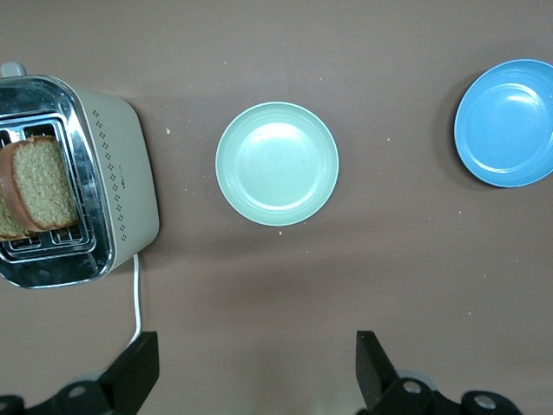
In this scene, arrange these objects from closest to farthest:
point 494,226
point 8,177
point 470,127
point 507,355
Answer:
point 8,177 < point 470,127 < point 494,226 < point 507,355

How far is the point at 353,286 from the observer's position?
600 millimetres

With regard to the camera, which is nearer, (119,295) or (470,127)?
(470,127)

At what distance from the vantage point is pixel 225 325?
617 millimetres

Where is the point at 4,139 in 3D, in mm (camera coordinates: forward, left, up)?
(394, 318, 80)

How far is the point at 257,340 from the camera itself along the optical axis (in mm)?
620

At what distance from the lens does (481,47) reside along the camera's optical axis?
52.7 centimetres

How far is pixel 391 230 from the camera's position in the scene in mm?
581

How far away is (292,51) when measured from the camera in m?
0.535

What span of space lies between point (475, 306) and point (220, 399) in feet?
1.676

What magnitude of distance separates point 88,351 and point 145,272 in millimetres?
197

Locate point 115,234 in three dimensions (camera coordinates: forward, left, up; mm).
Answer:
(421, 201, -34)

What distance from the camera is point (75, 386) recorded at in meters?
0.104

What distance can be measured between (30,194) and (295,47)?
41.8 centimetres

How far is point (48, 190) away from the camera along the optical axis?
38.4 centimetres

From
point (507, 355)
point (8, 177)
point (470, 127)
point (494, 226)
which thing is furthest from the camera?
point (507, 355)

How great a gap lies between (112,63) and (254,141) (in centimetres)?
26.1

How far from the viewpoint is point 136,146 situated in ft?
1.687

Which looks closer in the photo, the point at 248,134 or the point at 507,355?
the point at 248,134

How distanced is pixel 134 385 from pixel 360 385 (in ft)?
0.293

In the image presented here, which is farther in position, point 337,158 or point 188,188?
point 188,188

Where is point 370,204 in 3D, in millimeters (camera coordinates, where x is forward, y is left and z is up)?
(575, -161, 5)

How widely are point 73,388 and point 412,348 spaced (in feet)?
2.097
